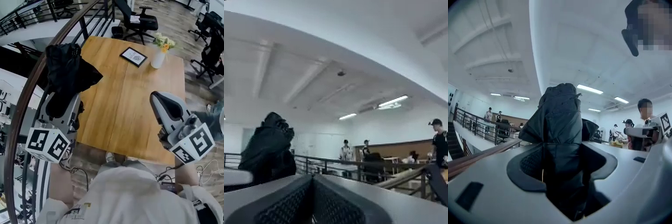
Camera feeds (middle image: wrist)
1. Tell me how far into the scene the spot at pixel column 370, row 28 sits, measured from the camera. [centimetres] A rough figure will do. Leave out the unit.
163
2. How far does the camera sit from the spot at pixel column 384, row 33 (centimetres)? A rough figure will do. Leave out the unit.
183
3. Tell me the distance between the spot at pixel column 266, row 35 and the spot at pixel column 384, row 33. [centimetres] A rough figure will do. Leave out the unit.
164
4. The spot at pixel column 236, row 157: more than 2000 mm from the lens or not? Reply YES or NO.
YES
